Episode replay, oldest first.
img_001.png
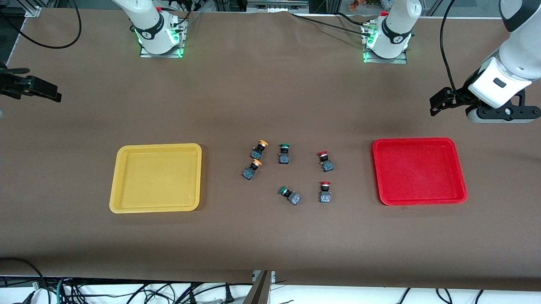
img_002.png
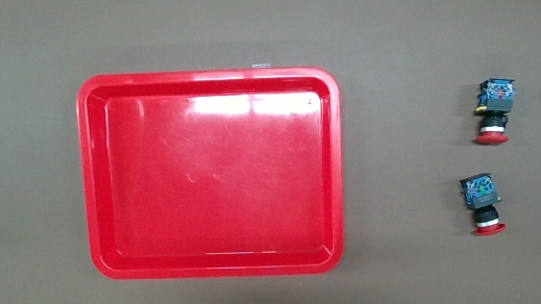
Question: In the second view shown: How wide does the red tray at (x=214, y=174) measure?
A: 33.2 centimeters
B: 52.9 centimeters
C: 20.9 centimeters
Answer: A: 33.2 centimeters

